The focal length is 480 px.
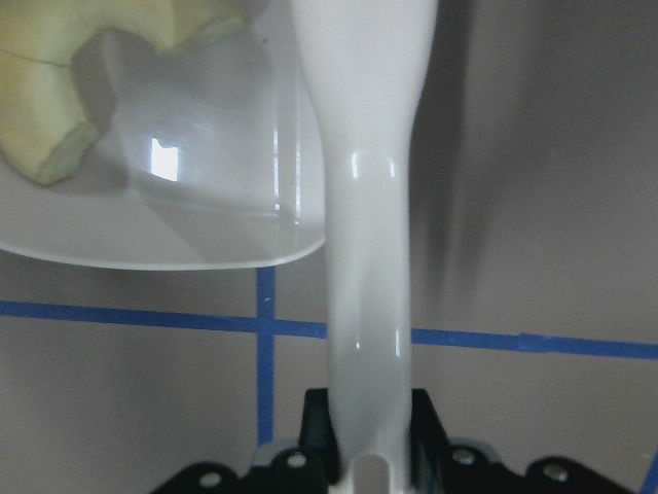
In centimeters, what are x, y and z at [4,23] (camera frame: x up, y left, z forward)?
(8.7, 13.1, 18.6)

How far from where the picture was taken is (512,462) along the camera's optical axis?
28.7 cm

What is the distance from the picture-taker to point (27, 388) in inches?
11.42

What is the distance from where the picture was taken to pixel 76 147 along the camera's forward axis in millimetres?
218

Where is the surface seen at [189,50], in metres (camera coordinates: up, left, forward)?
(0.083, 0.062, 0.203)

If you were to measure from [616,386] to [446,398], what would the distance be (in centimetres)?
9.2

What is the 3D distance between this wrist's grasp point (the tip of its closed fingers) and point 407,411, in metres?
0.034

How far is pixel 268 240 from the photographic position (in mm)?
232

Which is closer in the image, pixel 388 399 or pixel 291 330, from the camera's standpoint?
pixel 388 399

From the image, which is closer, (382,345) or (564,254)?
(382,345)

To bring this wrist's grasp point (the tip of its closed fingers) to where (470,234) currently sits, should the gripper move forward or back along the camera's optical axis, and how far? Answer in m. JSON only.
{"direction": "forward", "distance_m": 0.071}

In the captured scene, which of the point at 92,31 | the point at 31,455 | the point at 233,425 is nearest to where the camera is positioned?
the point at 92,31

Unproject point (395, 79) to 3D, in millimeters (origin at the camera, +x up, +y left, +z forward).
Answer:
(42, -15, 121)

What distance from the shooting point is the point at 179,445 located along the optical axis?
30.0 cm

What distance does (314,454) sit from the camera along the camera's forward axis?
0.115 meters

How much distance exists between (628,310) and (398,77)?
19.6cm

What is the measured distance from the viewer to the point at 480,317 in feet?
0.817

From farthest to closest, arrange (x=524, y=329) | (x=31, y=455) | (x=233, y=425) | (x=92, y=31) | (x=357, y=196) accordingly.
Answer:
(x=31, y=455) > (x=233, y=425) > (x=524, y=329) > (x=92, y=31) > (x=357, y=196)

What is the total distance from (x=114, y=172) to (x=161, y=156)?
0.084ft

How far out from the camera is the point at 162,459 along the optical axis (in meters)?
0.306

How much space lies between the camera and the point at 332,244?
0.421 ft

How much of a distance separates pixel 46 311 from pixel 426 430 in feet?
0.760

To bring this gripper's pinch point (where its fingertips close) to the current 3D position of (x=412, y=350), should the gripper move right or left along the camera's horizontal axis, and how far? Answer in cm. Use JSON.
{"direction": "right", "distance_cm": 3.2}

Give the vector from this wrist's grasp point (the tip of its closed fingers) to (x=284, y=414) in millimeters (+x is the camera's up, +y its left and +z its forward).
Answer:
(-42, 41, 124)

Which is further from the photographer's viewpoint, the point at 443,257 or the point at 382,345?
the point at 443,257

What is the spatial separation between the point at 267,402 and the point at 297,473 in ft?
0.597

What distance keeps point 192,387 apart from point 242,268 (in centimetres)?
8.8
